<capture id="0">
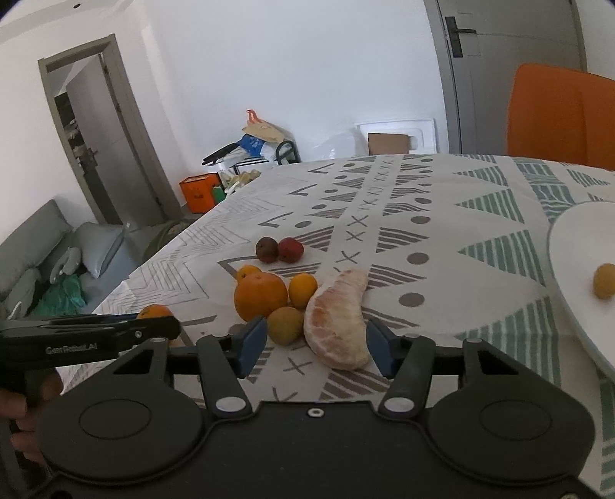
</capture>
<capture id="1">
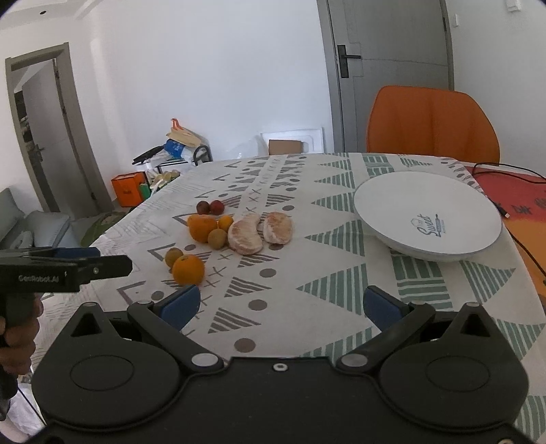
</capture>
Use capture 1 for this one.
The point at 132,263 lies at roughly 32.9 cm from the camera.
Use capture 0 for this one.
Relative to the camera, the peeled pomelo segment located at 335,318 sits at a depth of 18.5 cm.
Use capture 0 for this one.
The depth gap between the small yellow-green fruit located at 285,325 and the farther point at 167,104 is 187.2 cm.
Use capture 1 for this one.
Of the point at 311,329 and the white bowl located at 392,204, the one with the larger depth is the white bowl located at 392,204.
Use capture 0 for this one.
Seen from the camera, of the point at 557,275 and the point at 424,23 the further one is the point at 424,23.
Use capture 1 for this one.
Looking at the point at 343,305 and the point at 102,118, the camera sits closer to the point at 343,305.
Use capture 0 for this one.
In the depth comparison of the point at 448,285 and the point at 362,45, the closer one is the point at 448,285.
